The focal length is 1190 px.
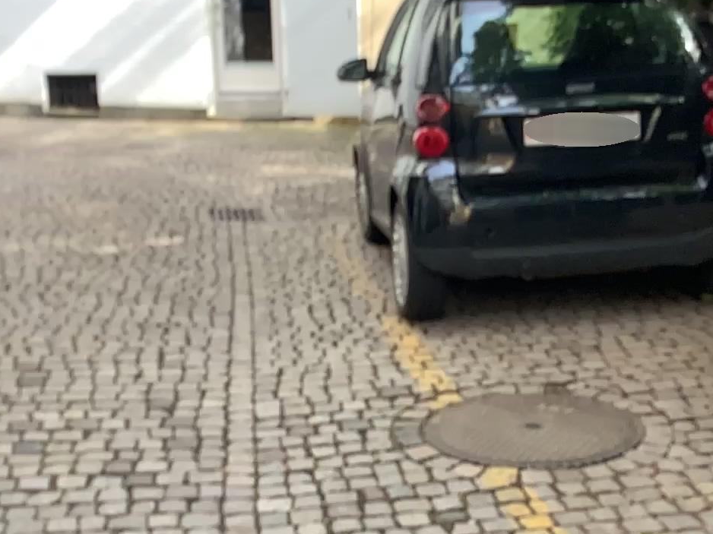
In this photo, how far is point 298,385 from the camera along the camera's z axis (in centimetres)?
439

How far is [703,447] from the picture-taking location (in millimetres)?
3658

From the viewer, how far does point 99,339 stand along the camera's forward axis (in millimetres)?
4959

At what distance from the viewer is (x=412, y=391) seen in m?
4.30

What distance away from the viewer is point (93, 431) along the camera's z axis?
155 inches

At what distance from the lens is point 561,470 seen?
3.53 m

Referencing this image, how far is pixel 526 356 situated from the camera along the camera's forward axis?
15.2ft

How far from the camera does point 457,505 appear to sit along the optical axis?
333cm
